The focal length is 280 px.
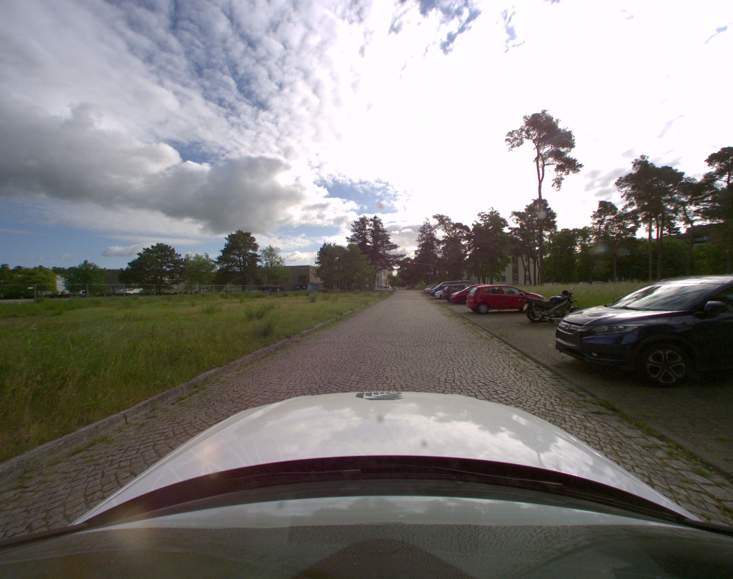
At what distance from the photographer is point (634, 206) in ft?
137

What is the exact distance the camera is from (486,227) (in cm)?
6463

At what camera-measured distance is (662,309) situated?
4151 millimetres

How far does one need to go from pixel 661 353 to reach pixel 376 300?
26.3 metres

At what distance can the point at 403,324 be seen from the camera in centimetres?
1043

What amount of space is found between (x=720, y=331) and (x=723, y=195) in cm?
6317

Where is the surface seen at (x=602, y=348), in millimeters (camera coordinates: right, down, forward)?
(3666, 888, 4152)

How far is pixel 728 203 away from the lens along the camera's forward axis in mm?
37247

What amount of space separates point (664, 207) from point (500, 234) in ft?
92.7

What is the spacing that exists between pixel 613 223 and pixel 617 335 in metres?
85.5

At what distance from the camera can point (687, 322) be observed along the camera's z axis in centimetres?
391

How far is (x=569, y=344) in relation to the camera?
4.77 metres

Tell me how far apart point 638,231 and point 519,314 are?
71148mm

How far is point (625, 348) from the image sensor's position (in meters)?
3.99

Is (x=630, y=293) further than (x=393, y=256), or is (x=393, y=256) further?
(x=393, y=256)

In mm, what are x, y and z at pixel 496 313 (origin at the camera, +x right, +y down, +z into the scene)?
(6907, 1194, 14268)

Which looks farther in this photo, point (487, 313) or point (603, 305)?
point (487, 313)

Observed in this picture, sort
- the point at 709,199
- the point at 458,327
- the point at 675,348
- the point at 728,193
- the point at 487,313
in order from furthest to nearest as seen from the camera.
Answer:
the point at 709,199 > the point at 728,193 > the point at 487,313 > the point at 458,327 > the point at 675,348

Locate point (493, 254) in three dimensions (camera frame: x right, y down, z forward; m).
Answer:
(26.51, -6.99, 55.85)

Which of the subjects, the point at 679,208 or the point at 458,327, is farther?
the point at 679,208

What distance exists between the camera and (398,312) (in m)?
15.4

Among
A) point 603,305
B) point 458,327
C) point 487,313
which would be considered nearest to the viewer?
point 603,305

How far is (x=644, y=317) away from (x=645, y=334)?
1.06ft
